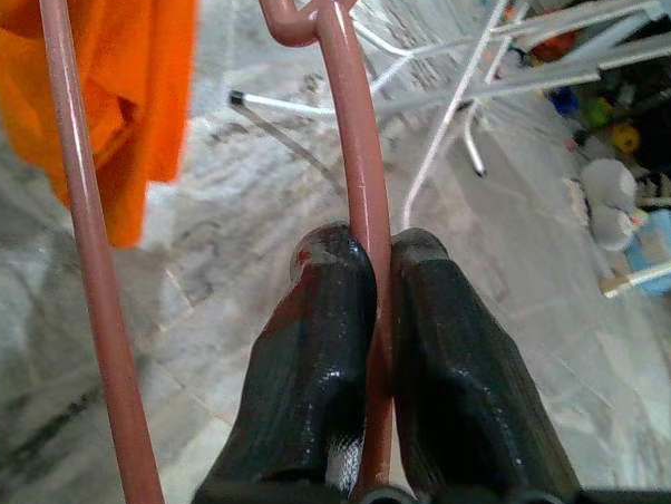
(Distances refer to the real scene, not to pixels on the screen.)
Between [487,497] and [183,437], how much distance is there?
0.748m

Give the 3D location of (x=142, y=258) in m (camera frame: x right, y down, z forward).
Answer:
(-0.327, 0.010, 0.760)

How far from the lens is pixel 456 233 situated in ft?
4.033

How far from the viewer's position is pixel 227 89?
0.949 metres

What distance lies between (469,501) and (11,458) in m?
0.731

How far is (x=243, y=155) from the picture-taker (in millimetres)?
927

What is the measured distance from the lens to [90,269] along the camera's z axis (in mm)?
138

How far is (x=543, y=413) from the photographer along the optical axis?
0.067m

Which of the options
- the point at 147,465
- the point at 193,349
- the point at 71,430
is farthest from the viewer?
the point at 193,349

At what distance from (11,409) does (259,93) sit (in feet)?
2.403

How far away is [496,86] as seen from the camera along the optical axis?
0.769 metres

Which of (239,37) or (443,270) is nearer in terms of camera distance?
(443,270)

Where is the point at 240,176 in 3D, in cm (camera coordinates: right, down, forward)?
(-19.2, -15.2, 91.0)

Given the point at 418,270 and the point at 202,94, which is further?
the point at 202,94

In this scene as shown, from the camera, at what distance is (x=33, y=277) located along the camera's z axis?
66.7 cm

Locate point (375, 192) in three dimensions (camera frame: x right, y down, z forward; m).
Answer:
(0.007, -0.011, 0.085)

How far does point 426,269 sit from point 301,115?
3.340ft

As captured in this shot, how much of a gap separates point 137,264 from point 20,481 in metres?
0.333

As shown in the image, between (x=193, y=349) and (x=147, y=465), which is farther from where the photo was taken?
(x=193, y=349)

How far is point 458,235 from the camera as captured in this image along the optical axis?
122.9 centimetres

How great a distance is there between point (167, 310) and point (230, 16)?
0.678 meters

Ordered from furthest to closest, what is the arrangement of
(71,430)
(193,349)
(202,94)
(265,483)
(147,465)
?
(202,94) → (193,349) → (71,430) → (147,465) → (265,483)

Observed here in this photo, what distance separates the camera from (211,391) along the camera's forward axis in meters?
0.759
